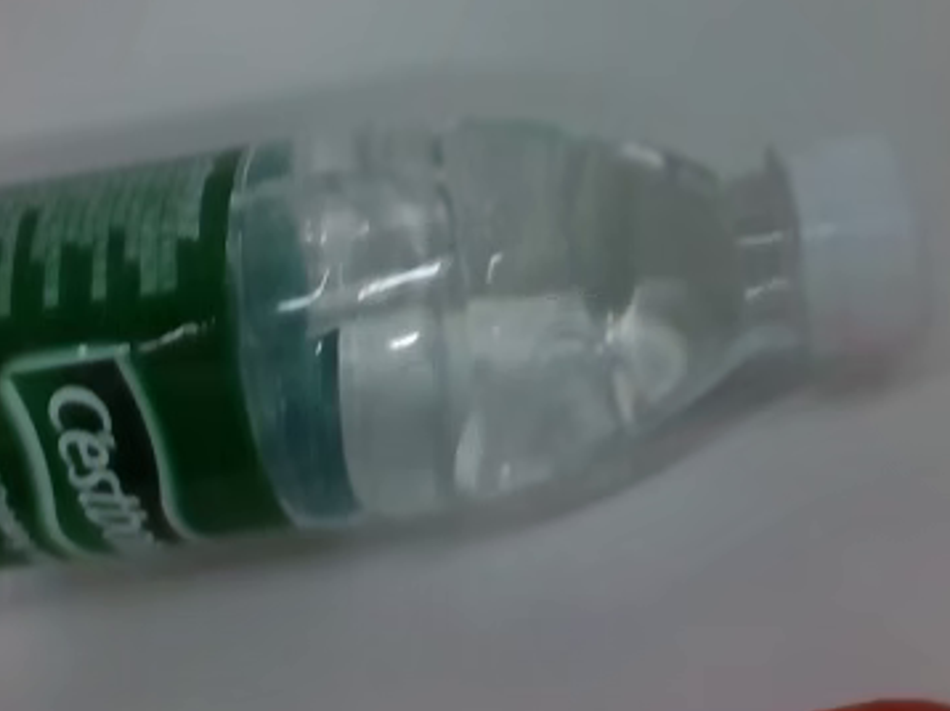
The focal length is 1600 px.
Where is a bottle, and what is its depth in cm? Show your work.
Location: (372, 324)
Edges: (283, 143), (328, 527)
Span in pixels = sqrt((328 - 283)**2 + (527 - 143)**2) = 387 px
Real span ~ 5.7 cm
Distance from the camera = focal length * real span / span in pixels = 1600 * 5.7 / 387 = 23.6 cm
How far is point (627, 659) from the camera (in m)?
0.246
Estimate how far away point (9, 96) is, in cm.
30.8
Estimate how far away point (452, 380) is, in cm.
22.4
